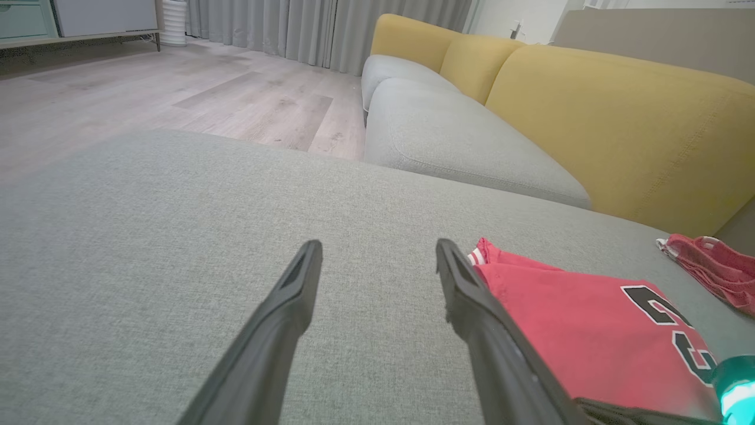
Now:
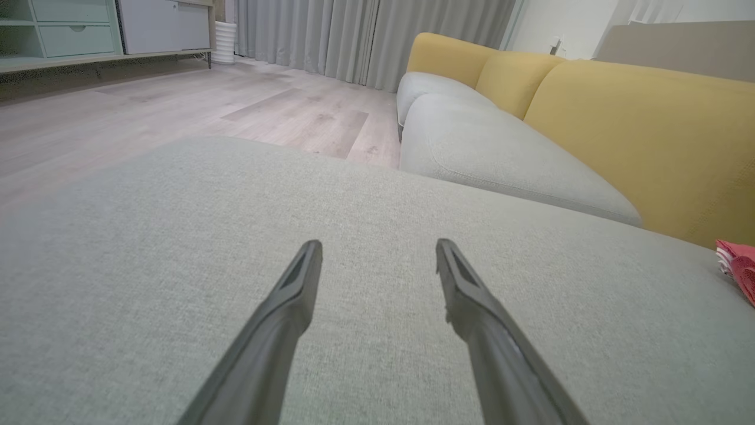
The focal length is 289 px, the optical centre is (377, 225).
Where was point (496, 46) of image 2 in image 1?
[460, 29]
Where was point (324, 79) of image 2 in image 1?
[285, 61]
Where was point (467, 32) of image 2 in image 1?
[430, 13]
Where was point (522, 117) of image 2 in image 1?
[484, 101]
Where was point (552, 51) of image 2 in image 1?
[512, 35]
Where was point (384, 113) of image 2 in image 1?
[349, 97]
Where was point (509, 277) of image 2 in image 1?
hidden
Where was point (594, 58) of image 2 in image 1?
[552, 42]
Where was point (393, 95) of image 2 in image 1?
[357, 79]
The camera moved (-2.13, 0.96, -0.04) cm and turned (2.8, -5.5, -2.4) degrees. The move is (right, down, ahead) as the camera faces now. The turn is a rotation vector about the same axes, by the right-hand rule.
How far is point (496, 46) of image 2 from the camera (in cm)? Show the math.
In image 1: (460, 29)
Lens distortion: small
Corrected for the turn = (460, 29) rotated by (-2.8, 5.5, 2.4) degrees = (496, 47)
Shift in y = 47 - 46 = 1 px, too small to triangulate
Depth by eye ≈ 318.6 cm
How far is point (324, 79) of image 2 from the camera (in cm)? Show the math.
In image 1: (285, 61)
Lens distortion: small
Corrected for the turn = (285, 61) rotated by (-2.8, 5.5, 2.4) degrees = (323, 80)
Shift in x = 323 - 324 = -1 px, too small to triangulate
Depth by eye ≈ 328.6 cm
